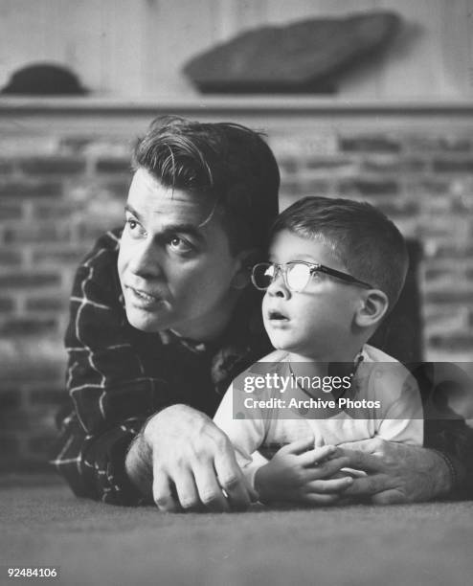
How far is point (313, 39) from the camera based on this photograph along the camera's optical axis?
4.42 ft

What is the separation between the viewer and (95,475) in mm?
1094

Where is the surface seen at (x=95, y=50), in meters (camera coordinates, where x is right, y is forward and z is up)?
(-0.23, 1.32, 0.40)

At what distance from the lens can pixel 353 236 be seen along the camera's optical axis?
1022 millimetres

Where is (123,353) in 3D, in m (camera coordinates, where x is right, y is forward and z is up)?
(-0.16, 1.16, -0.09)

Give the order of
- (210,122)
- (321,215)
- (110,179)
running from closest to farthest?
(321,215)
(210,122)
(110,179)

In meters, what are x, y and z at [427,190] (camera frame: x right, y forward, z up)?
(0.33, 1.38, 0.18)

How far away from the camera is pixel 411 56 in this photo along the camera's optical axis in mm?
1326

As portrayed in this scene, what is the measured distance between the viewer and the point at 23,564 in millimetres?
777

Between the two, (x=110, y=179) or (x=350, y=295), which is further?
(x=110, y=179)

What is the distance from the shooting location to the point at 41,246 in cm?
148

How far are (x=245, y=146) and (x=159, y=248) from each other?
0.70 ft

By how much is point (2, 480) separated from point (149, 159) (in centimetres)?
68

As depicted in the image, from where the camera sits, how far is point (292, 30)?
1.35m

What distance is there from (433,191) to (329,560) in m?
0.81

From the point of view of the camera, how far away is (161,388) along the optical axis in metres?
1.14

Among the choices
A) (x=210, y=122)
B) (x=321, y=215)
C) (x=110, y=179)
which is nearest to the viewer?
(x=321, y=215)

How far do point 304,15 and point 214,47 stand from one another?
161mm

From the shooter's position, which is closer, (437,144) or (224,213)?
(224,213)

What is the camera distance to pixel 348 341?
3.40 ft

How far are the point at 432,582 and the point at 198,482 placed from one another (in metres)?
0.30

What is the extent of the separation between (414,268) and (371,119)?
0.27m
